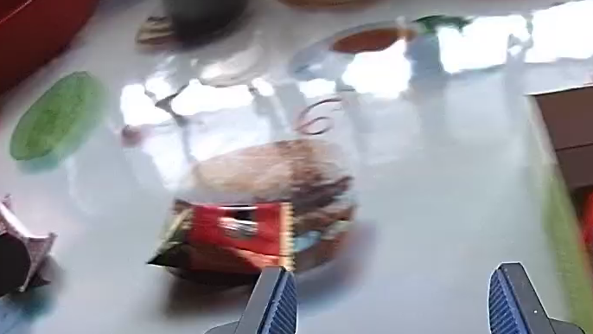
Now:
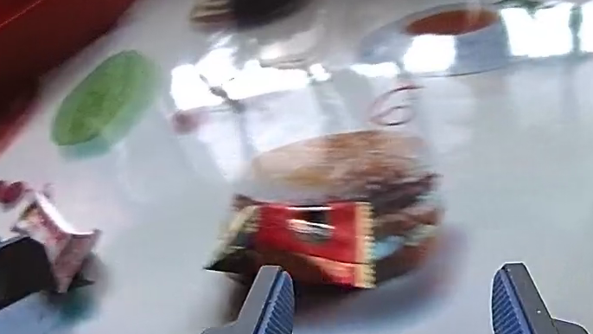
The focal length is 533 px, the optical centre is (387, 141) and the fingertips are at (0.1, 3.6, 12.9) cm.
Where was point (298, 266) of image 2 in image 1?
[229, 259]
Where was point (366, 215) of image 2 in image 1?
[289, 213]
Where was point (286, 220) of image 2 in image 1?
[218, 218]
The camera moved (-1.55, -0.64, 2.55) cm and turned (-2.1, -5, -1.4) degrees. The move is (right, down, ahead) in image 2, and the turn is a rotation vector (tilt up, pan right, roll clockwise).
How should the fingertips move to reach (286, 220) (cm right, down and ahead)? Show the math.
In image 1: (218, 218)
Lens distortion: too large to triangulate
Estimated depth ≈ 19.4 cm
Right of the camera = (x - centre x) * depth / focal length = (286 - 387) * 19.4 / 533 = -3.7 cm
Down from the camera = (y - centre y) * depth / focal length = (220 - 141) * 19.4 / 533 = 2.9 cm
From the fingertips = (right, down, depth) - fingertips = (-3.7, 2.9, 19.4) - (0.1, 3.6, 12.9) = (-3.8, -0.7, 6.5) cm
Between the fingers? no
